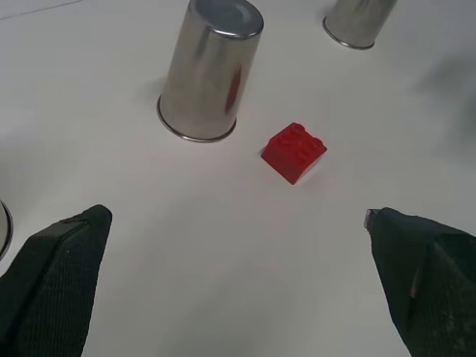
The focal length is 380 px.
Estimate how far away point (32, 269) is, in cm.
6.6
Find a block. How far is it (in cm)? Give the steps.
Location: (295, 151)
Edge pixels: (275, 135), (313, 169)
Apparent size = √((313 - 275)² + (169 - 135)²) = 51 px
Actual size ≈ 3.5 cm
Depth = focal length · actual size / apparent size = 380 · 3.5 / 51 = 26.1 cm
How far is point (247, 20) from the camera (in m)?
0.235
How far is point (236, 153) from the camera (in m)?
0.274
